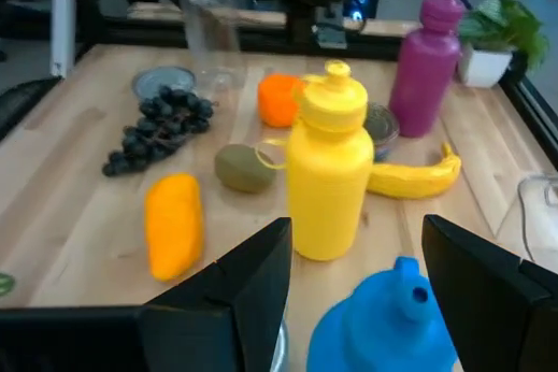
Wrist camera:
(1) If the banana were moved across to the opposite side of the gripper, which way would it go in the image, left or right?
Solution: left
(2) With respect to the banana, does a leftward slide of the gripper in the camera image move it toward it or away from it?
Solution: away from it
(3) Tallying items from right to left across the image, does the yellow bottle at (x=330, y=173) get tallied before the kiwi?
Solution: yes
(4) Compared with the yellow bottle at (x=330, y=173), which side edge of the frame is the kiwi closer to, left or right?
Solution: left
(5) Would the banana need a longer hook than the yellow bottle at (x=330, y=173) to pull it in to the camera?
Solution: yes
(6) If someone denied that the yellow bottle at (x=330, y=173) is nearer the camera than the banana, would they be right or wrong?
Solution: wrong
